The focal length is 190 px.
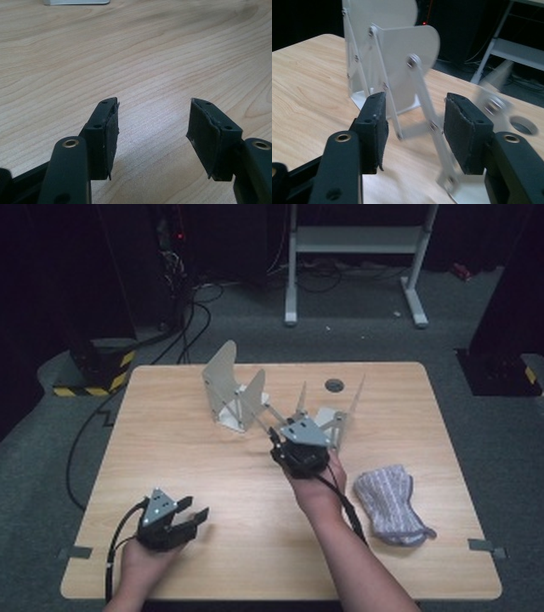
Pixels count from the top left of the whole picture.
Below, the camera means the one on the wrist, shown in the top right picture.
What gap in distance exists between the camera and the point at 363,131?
0.237ft

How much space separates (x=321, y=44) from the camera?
476 millimetres

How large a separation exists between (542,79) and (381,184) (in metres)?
2.011

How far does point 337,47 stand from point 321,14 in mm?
1002

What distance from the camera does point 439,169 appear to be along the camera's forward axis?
249mm

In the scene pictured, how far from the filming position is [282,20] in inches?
44.70

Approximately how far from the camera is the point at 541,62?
1.557 m

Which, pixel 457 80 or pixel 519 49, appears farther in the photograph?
pixel 519 49

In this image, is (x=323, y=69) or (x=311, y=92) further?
(x=323, y=69)

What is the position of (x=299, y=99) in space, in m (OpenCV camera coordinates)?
(-0.187, -0.005, 0.311)

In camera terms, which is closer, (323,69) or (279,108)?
(279,108)

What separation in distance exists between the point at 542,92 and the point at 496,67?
47.0 cm

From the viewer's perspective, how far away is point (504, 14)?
1428mm

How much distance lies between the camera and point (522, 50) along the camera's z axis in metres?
1.565

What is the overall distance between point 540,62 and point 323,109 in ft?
5.880

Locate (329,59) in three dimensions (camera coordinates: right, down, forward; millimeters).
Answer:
(-185, -101, 425)

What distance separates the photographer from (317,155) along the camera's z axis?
0.237m
